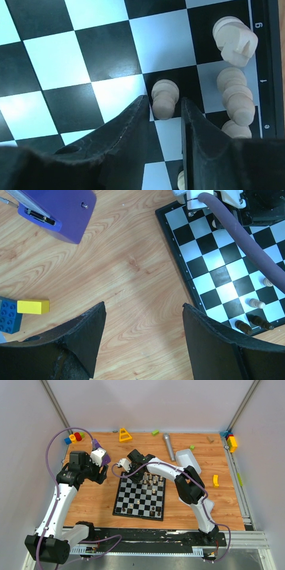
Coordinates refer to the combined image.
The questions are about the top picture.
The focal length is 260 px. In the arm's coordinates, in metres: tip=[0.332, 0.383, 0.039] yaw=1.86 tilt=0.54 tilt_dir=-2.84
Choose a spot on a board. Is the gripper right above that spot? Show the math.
Board: pixel (61, 57)
Spot straight below the gripper: (164, 101)
Error right in the image ≈ -0.059 m
Error up in the image ≈ 0.025 m
Image right, in the arm's axes = (cos(yaw), sin(yaw)) = (cos(1.86), sin(1.86)) = (-0.285, 0.958)
Image up, in the arm's axes = (-sin(yaw), cos(yaw)) = (-0.958, -0.285)
Move = error right × image right + error up × image up = -0.059 × (-0.285, 0.958) + 0.025 × (-0.958, -0.285) = (-0.007, -0.064) m
Goal = tip + move = (0.332, 0.383) + (-0.007, -0.064) = (0.325, 0.319) m
Distance to move = √((-0.007)² + (-0.064)²) = 0.064 m
Lined up (within 0.02 m)? 0.064 ≥ 0.02, so no
